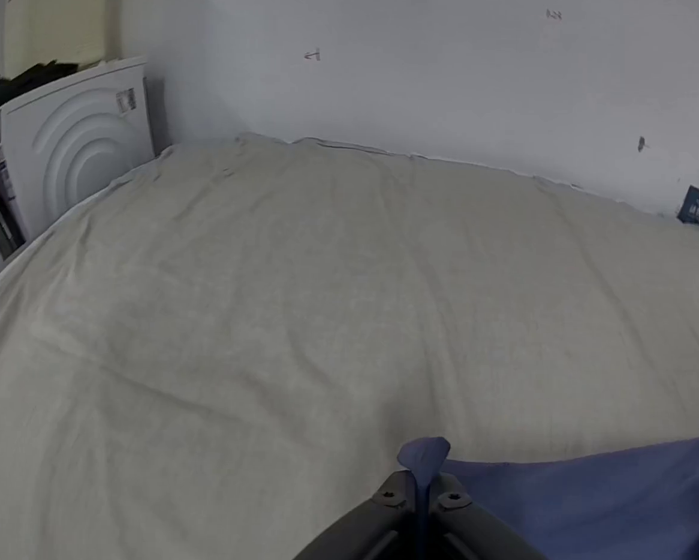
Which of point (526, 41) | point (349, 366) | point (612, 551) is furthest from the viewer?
point (526, 41)

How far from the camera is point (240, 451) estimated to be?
231 millimetres

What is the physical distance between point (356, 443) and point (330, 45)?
1027mm

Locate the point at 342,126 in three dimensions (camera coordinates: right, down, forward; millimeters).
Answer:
(-38, -468, 998)

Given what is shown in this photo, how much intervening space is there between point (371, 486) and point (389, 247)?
0.995 feet

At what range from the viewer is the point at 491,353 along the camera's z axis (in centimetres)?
29.4

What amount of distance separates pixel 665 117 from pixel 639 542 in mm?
1071

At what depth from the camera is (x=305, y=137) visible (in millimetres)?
1046

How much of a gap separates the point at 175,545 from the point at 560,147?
1.101 m

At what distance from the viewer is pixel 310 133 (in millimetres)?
1043

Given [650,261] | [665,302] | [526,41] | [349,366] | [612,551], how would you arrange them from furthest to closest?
[526,41], [650,261], [665,302], [349,366], [612,551]

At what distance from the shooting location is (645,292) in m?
0.370

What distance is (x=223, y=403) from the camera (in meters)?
0.266

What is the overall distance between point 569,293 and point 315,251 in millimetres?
330

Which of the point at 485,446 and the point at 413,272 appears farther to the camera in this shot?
the point at 413,272

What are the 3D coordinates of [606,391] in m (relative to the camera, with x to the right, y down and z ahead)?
(0.241, 0.102, 0.247)

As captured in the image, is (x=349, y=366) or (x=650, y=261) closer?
(x=349, y=366)

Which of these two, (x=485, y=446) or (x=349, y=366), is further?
(x=349, y=366)

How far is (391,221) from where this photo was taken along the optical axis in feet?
1.659

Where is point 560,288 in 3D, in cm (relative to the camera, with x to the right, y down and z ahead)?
(26.4, 0.5, 37.4)

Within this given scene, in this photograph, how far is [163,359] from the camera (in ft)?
0.999

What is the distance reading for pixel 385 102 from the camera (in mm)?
915

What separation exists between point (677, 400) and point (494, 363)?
0.219 metres
